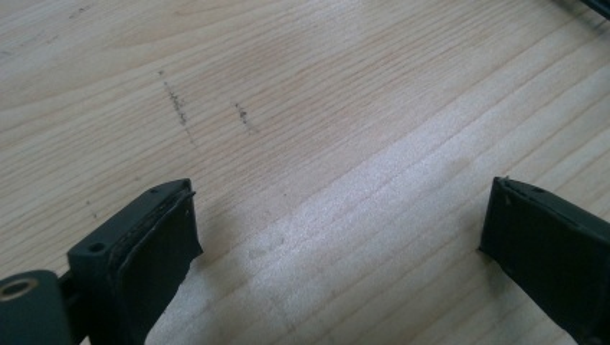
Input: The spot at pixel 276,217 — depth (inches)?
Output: 4.1in
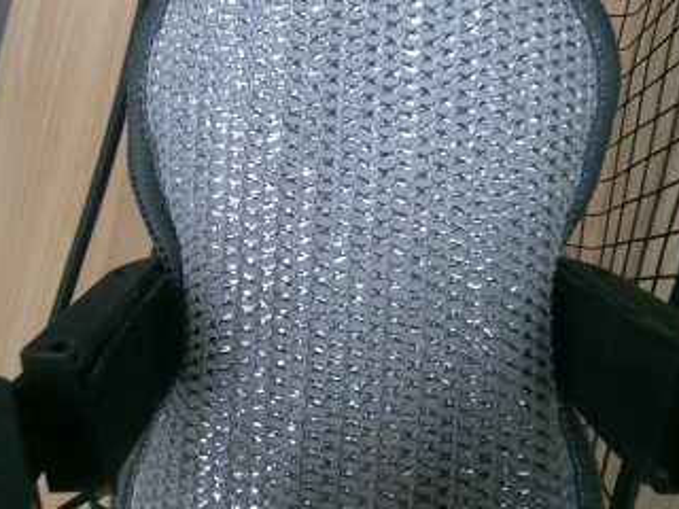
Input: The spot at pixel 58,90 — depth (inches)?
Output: 10.3in
